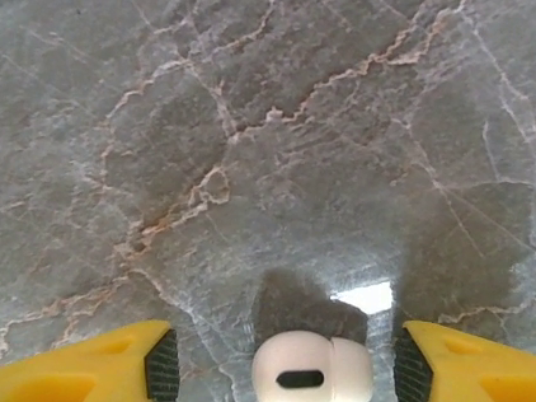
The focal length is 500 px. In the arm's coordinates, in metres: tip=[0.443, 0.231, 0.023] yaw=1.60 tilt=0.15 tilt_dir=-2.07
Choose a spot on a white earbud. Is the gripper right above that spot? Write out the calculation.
White earbud: at (311, 374)
Going straight down, the gripper lands at: (286, 343)
Error right in the picture ≈ 0.005 m
Error up in the picture ≈ 0.002 m
Picture right, in the arm's axes = (cos(yaw), sin(yaw)) = (cos(1.60), sin(1.60)) = (-0.029, 1.000)
Picture up, in the arm's axes = (-sin(yaw), cos(yaw)) = (-1.000, -0.029)
Move = error right × picture right + error up × picture up = 0.005 × (-0.029, 1.000) + 0.002 × (-1.000, -0.029) = (-0.002, 0.005) m
Target = tip + move = (0.443, 0.231) + (-0.002, 0.005) = (0.441, 0.236) m
Distance to move = √((-0.002)² + 0.005²) = 0.005 m
Lined up (within 0.02 m)? 0.005 < 0.02, so yes
